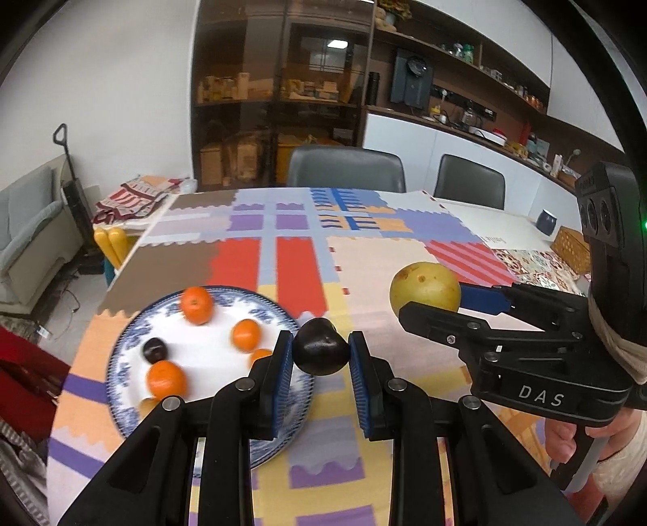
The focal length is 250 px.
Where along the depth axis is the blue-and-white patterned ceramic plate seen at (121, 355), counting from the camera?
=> 7.5 in
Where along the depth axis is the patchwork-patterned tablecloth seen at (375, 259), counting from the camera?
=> 15.5 in
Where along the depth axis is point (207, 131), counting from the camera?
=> 40.6 in
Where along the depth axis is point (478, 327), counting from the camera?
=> 4.0 in
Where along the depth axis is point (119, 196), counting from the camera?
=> 39.5 in
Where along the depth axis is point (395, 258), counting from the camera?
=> 15.8 in
